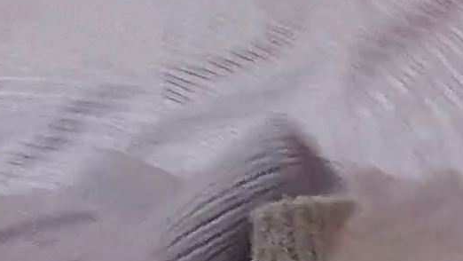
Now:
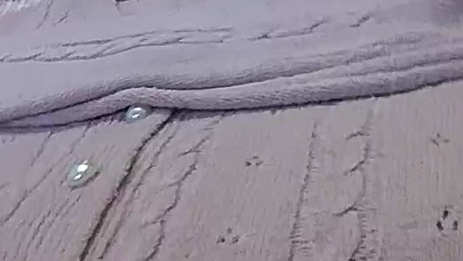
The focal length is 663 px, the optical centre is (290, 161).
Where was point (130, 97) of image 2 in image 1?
out of view
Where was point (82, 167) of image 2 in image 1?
out of view
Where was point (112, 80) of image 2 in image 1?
out of view
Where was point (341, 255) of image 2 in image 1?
out of view
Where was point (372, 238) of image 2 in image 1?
out of view
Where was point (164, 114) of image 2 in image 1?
out of view
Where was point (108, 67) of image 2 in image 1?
out of view
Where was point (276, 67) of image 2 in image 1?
out of view
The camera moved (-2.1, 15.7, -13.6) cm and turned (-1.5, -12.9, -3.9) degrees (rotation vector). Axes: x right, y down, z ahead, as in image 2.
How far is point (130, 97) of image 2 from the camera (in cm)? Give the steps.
In image 1: out of view, so can't triangulate
Estimated depth ≈ 33.4 cm
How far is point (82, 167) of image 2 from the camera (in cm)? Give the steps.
In image 1: out of view, so can't triangulate
Estimated depth ≈ 27.0 cm
